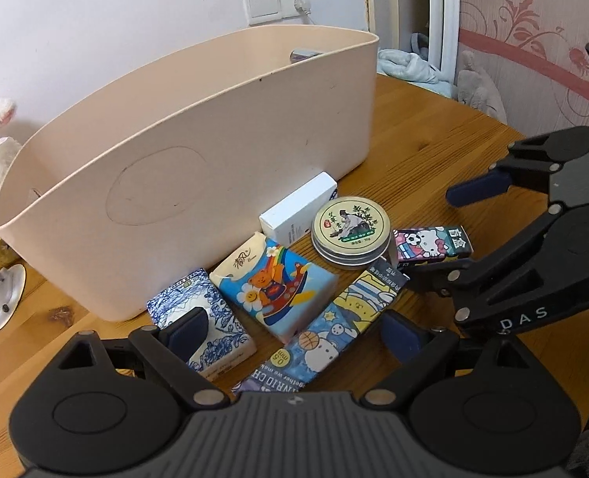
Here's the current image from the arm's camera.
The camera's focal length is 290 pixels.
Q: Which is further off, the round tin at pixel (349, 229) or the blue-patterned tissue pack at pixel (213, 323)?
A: the round tin
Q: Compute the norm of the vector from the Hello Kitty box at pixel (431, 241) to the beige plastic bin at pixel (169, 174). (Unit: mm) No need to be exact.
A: 153 millimeters
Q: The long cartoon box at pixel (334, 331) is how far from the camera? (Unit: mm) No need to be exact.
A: 141 millimeters
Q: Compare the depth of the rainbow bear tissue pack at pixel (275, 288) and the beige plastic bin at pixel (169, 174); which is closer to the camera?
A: the beige plastic bin
